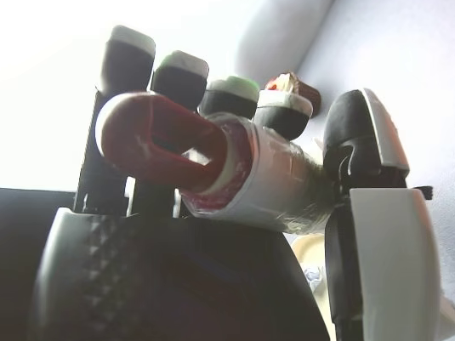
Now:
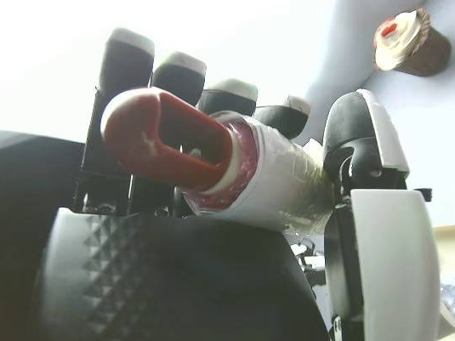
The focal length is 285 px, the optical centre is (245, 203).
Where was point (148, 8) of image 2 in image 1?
[71, 61]
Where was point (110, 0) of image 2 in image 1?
[35, 55]
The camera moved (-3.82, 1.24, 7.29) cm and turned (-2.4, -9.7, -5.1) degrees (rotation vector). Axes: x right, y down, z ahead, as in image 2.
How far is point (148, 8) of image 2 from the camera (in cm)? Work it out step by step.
In image 1: (71, 61)
Lens distortion: too large to triangulate
Depth ≈ 38.5 cm
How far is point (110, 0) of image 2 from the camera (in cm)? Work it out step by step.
In image 1: (35, 55)
Lens distortion: too large to triangulate
Depth ≈ 37.4 cm
